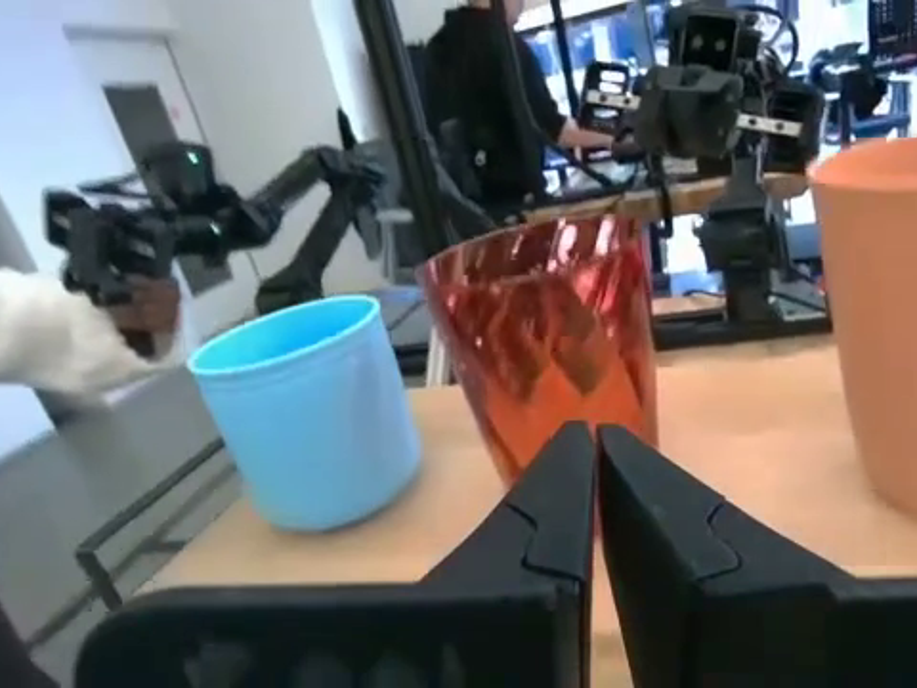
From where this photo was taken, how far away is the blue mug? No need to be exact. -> Close to 25 cm.
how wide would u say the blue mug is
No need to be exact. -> 8 cm or so.
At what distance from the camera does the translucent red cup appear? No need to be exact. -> I'd say 21 cm.
